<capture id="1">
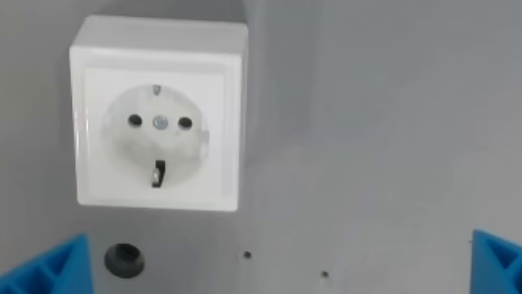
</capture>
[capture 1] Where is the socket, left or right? Left
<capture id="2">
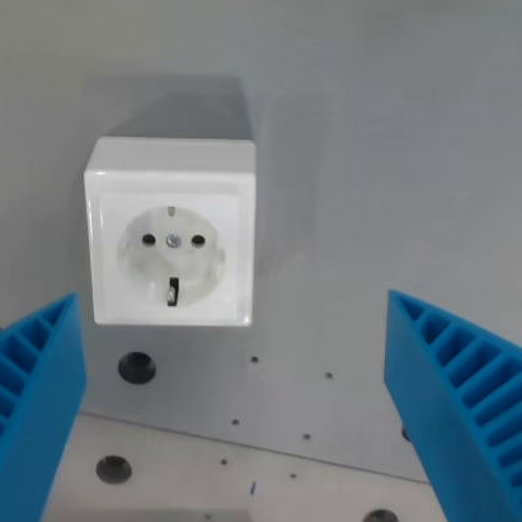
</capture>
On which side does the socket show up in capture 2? Left
